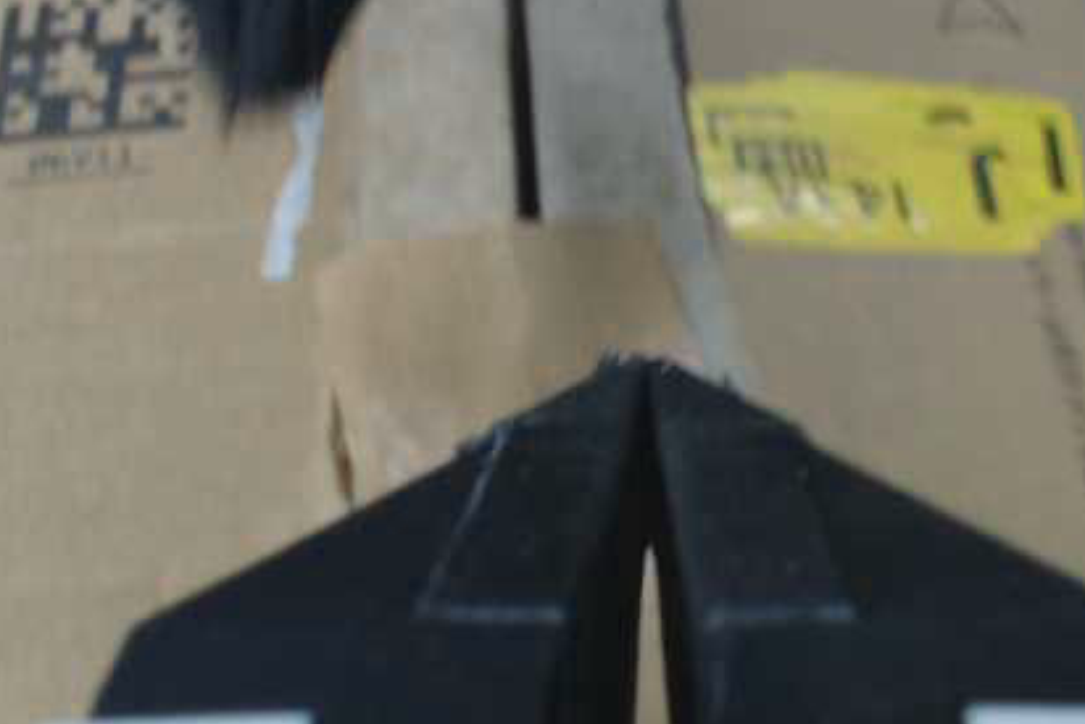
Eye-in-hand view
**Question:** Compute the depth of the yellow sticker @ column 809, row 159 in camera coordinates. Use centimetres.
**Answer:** 25.9

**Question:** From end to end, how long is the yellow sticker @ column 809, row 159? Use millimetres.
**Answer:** 62

